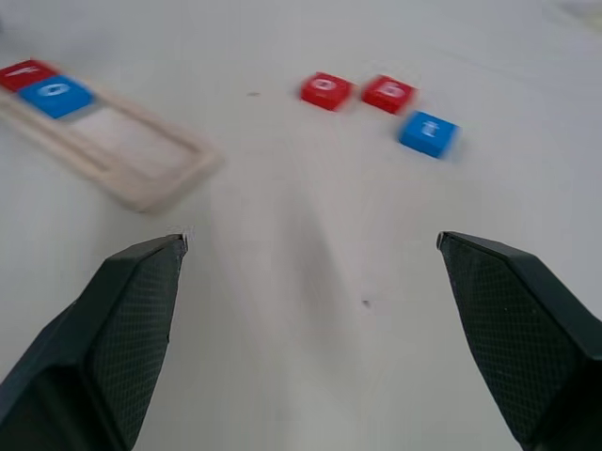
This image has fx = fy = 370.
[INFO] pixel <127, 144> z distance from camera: 9.4 in
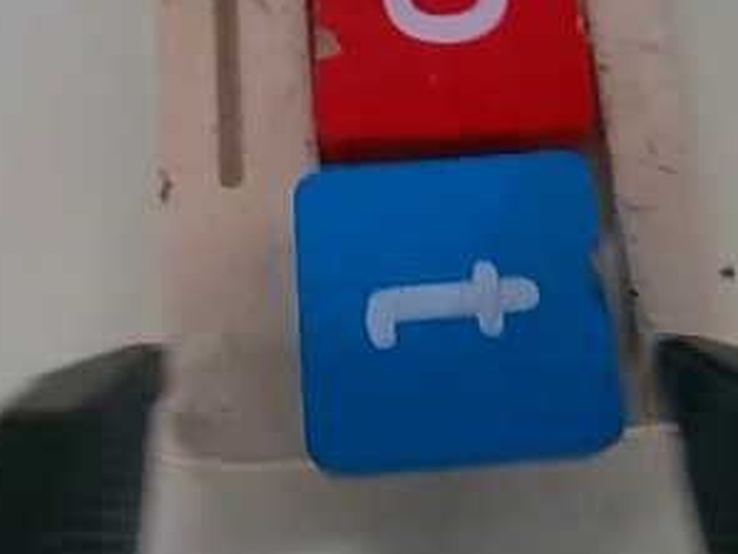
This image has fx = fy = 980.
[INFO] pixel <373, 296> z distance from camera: 3.9 in
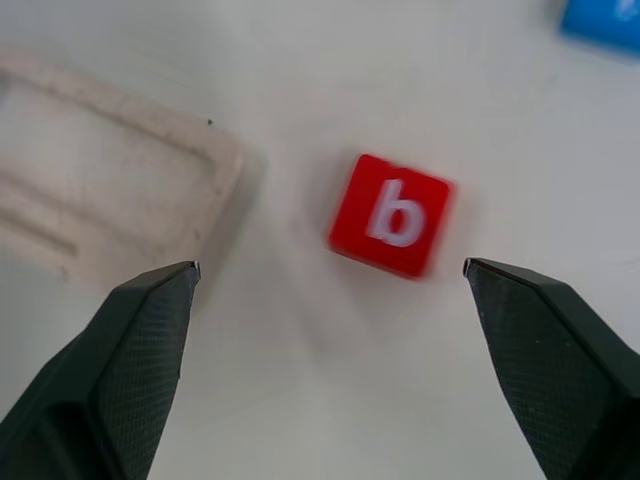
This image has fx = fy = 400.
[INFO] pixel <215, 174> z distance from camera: 5.7 in
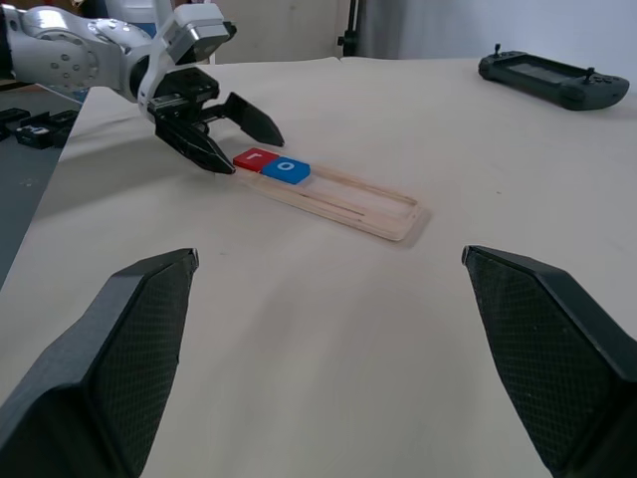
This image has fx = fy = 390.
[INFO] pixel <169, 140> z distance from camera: 13.5 in
